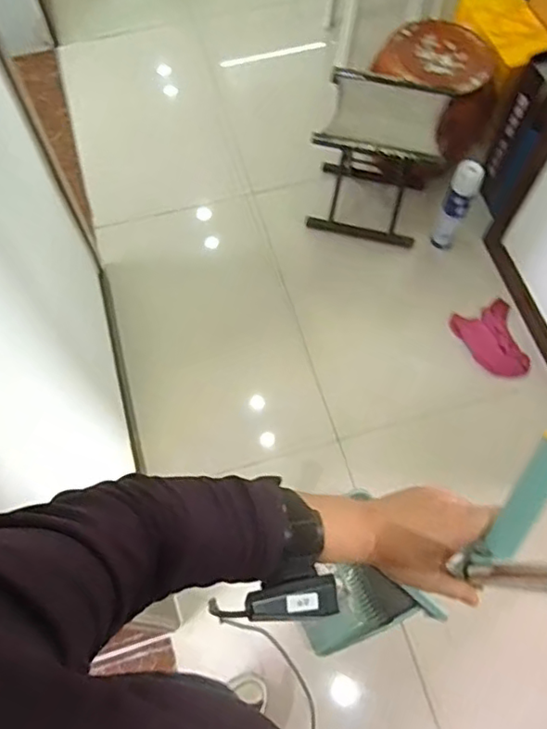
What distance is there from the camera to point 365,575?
1.19 m

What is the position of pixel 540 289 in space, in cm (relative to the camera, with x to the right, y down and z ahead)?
(67.8, -19.1, 153.3)

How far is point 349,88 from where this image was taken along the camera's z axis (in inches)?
58.89

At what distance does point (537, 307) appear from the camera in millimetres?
1550

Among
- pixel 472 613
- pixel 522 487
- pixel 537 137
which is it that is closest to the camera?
pixel 522 487

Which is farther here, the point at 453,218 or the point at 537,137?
the point at 453,218

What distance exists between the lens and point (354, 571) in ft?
3.93

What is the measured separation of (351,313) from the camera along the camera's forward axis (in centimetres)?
190.0

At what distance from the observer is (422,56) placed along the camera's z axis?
1.55 m

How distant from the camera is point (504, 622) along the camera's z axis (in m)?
1.27

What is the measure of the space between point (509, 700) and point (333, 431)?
0.67 meters

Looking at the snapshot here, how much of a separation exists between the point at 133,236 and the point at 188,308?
0.28 m

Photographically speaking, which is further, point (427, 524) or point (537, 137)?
point (537, 137)

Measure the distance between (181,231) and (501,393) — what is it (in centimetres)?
106.6

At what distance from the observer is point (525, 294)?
156.9cm

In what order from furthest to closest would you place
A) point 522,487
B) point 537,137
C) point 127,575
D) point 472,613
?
point 537,137 > point 472,613 > point 522,487 > point 127,575

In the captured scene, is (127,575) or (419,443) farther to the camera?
(419,443)

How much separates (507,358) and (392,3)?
1335 millimetres

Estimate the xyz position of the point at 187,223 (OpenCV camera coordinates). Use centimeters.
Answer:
(-27.5, -45.2, 193.3)

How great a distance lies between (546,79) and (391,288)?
2.149 ft

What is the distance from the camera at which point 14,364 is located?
0.86 metres

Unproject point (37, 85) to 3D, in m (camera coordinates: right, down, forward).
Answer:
(-0.750, -0.886, 1.916)

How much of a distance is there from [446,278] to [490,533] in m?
1.34
